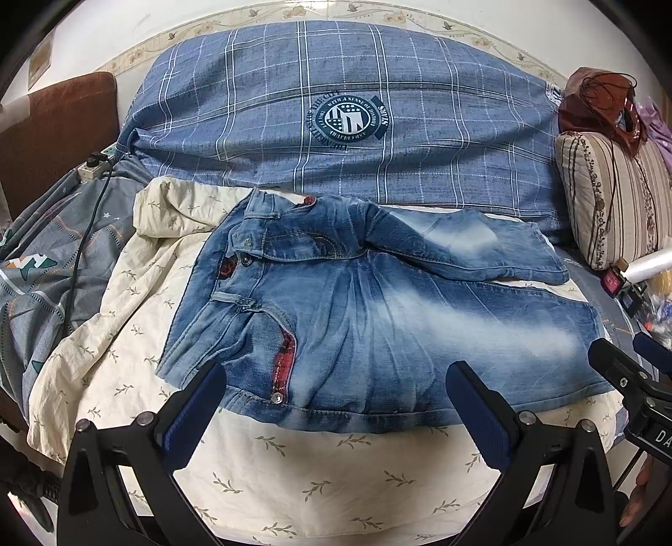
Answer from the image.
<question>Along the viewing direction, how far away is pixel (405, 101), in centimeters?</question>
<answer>Looks like 40.3 centimeters.</answer>
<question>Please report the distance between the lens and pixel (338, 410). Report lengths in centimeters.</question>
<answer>Looks like 18.8 centimeters.</answer>
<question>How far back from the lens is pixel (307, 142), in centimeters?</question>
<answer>40.8 centimeters.</answer>
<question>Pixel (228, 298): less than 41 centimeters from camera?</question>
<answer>Yes.</answer>
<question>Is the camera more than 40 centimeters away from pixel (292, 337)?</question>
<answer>No.</answer>
